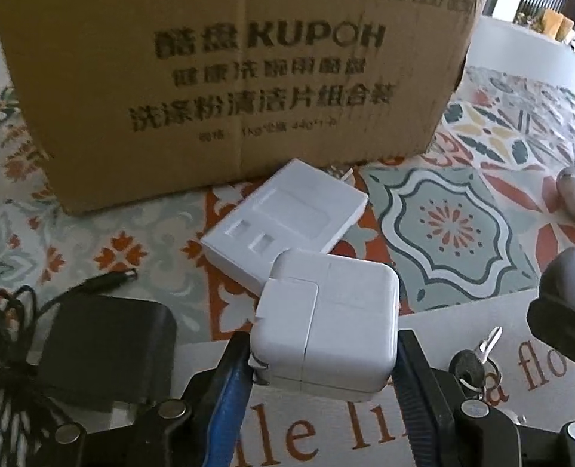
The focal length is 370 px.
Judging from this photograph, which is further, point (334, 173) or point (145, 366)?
point (334, 173)

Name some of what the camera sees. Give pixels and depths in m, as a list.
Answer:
- white flat adapter (287, 212): 0.174 m
- white square charger (326, 320): 0.103 m
- small key (475, 362): 0.140 m
- brown cardboard box (236, 68): 0.146 m

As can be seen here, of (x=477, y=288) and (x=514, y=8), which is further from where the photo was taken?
(x=514, y=8)

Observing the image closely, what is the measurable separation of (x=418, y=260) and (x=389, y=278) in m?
0.078

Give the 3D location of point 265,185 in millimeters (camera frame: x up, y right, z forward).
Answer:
(24, -11, 186)

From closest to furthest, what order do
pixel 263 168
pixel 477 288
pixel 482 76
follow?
pixel 477 288, pixel 263 168, pixel 482 76

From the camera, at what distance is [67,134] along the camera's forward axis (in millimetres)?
141

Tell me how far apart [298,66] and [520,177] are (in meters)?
0.195

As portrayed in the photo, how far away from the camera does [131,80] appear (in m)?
0.134

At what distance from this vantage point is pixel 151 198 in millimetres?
198

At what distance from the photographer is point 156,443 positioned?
64 millimetres

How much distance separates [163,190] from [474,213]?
0.184m

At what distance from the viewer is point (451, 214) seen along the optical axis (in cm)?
20.6

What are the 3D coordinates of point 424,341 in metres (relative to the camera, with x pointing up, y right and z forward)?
(-0.049, 0.062, 0.154)

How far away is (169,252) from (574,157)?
35.8 centimetres

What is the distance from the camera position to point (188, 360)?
0.143 m

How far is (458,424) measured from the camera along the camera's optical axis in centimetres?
6.7

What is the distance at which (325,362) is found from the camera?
0.095 m
